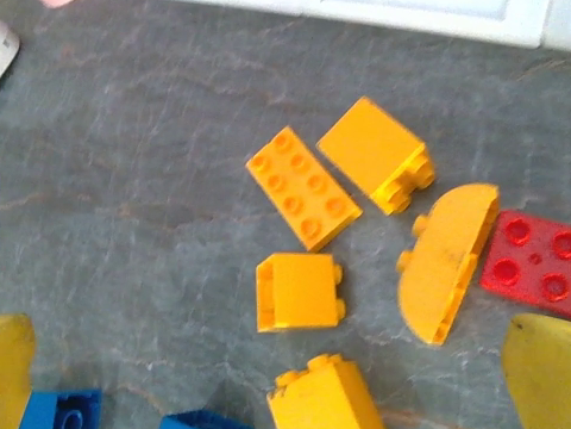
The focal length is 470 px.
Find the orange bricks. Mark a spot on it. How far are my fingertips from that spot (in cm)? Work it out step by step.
Where the fingertips would meet: at (269, 337), depth ≈ 9.3 cm
Orange bricks: at (305, 187), depth ≈ 23.8 cm
Forward = object depth - fingertip depth = 23.8 - 9.3 = 14.5 cm
Right of the fingertips ≈ 1.9 cm
Down from the fingertips ≈ -2.2 cm
Straight-line distance = √(forward² + right² + down²) = √(14.5² + 1.9² + (-2.2)²) = 14.8 cm
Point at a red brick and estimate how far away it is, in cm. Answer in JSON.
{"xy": [554, 263], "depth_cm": 16.9}
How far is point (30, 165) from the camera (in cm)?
36.8
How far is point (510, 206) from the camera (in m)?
0.20
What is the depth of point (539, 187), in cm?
19.8
